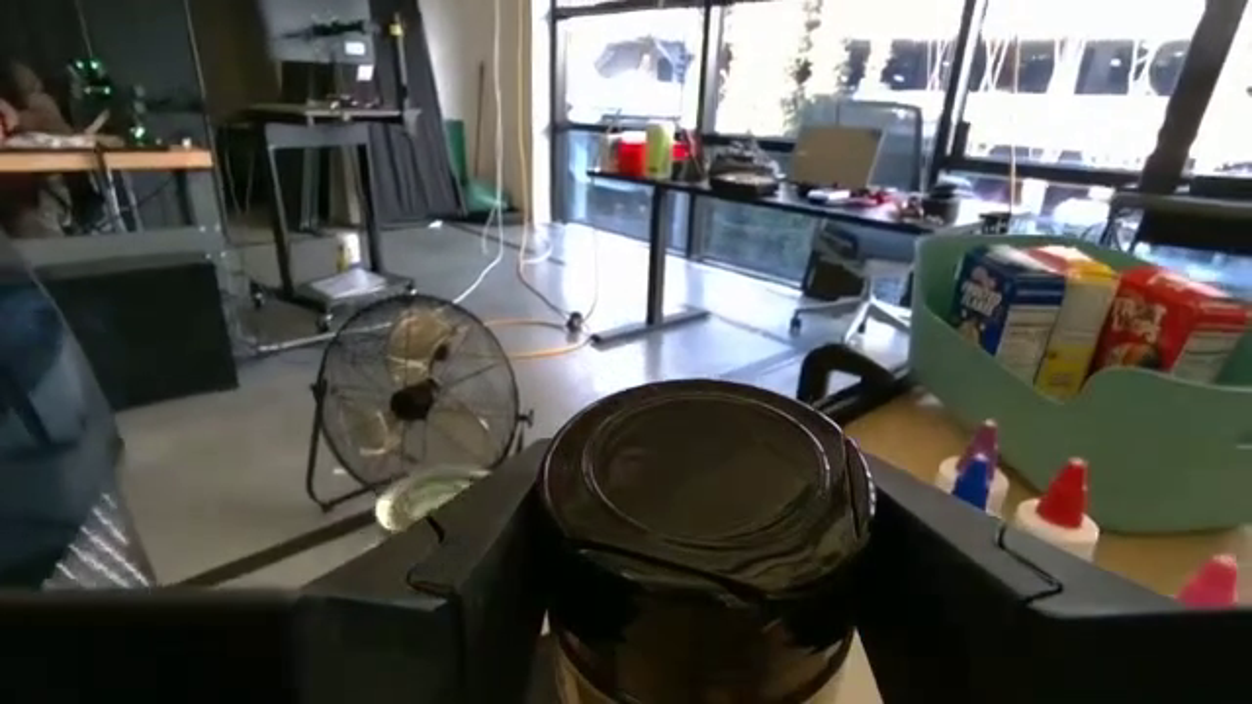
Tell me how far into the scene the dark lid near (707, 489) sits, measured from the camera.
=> Its depth is about 8.5 centimetres.
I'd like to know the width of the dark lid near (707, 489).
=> Just about 4.4 centimetres.
